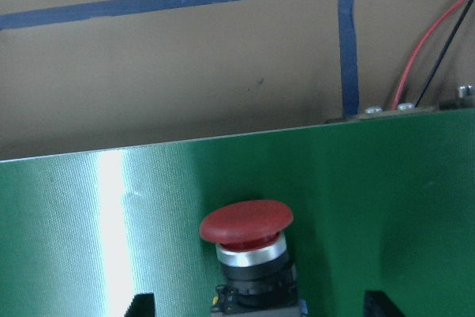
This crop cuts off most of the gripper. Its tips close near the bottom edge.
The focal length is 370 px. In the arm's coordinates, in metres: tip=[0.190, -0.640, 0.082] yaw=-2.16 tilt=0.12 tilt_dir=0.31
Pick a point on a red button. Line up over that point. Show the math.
Red button: pixel (245, 225)
Spot straight below the gripper: (257, 302)
Error right in the picture ≈ -0.004 m
Error up in the picture ≈ 0.035 m
Picture right, in the arm's axes = (cos(yaw), sin(yaw)) = (cos(-2.16), sin(-2.16)) = (-0.556, -0.831)
Picture up, in the arm's axes = (-sin(yaw), cos(yaw)) = (0.831, -0.556)
Move = error right × picture right + error up × picture up = -0.004 × (-0.556, -0.831) + 0.035 × (0.831, -0.556) = (0.031, -0.016) m
Goal = tip + move = (0.190, -0.640) + (0.031, -0.016) = (0.221, -0.656) m
Distance to move = √(0.031² + (-0.016)²) = 0.035 m
Already lined up (within 0.02 m)? 0.035 ≥ 0.02, so no
